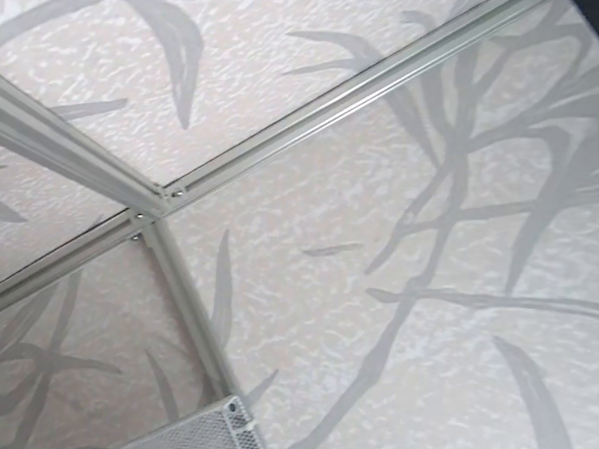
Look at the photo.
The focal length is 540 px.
| estimated depth of the point at (376, 289) | 76.3 cm |
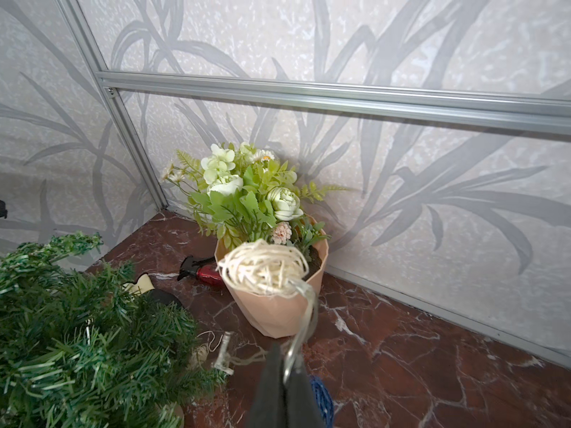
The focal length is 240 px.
| estimated depth of the point at (549, 86) | 28.2 cm |
